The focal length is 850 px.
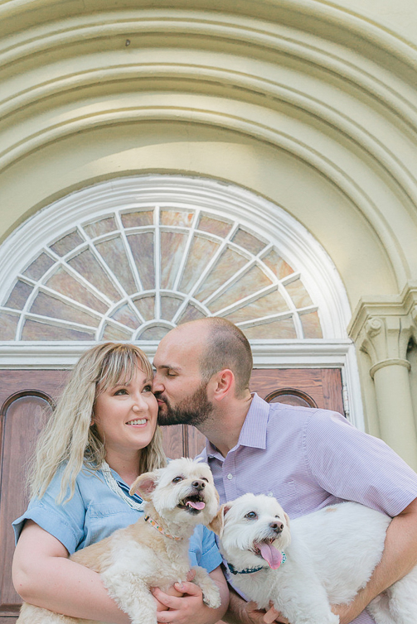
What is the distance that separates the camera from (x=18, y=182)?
592cm

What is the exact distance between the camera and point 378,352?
17.5 ft

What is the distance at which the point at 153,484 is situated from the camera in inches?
100

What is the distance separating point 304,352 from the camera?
5610 mm

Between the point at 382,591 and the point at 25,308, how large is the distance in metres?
3.67

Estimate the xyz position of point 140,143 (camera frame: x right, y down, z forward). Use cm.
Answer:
(-49, -122, 616)

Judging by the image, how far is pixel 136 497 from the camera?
8.98 feet

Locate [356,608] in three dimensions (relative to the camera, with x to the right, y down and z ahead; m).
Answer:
(0.45, 0.90, 2.55)

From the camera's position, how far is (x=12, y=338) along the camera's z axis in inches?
221

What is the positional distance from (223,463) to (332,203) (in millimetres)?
3361

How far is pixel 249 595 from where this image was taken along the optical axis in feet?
8.44

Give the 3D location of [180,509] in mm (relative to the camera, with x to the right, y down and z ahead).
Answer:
(-80, 565, 2401)

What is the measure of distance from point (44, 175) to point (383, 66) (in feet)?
8.04

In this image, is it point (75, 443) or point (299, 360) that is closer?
point (75, 443)

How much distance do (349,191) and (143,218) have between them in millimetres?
1447

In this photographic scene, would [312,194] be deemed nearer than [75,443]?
No

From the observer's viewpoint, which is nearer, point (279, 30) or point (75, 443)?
point (75, 443)

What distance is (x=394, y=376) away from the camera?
17.3ft

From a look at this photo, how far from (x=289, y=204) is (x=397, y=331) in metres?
1.25

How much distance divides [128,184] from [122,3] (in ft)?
4.07

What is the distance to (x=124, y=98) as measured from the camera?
611cm
